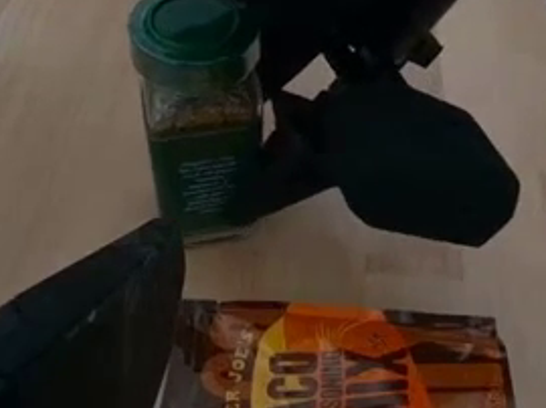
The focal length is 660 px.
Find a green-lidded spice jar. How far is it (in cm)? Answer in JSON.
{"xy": [195, 35], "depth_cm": 20.8}
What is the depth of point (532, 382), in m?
0.255
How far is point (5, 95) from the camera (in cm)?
33.7
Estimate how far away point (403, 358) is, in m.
0.235
